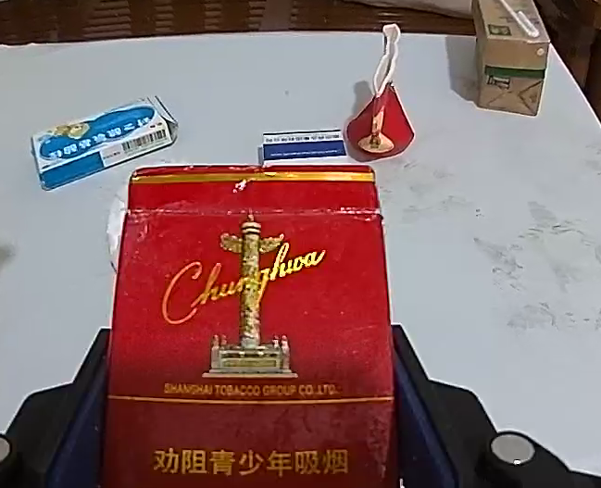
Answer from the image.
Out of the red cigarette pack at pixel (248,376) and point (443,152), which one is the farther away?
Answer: Point (443,152) is farther.
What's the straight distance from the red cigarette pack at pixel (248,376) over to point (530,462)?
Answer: Just about 2.0 inches.
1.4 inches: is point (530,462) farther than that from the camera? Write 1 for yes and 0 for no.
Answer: 1
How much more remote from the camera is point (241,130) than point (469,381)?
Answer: Point (241,130) sits 6.4 inches further back.
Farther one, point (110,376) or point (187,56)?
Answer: Point (187,56) is farther.
